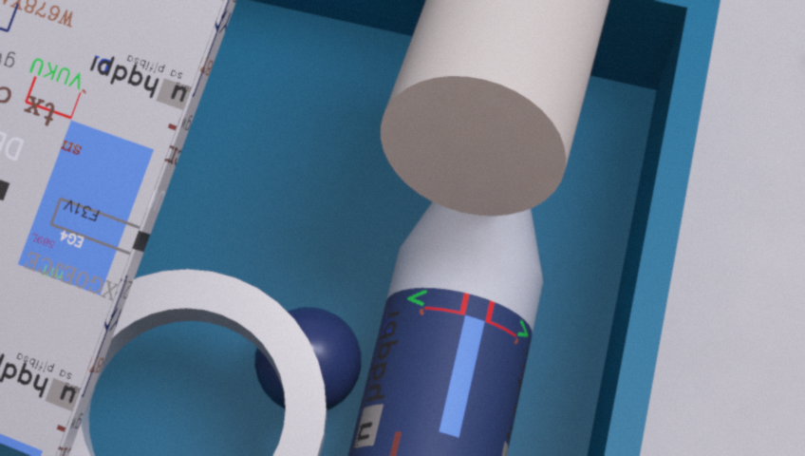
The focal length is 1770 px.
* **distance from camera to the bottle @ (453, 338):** 67.3 cm
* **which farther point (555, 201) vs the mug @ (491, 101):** point (555, 201)
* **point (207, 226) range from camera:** 75.3 cm
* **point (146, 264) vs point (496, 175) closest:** point (496, 175)
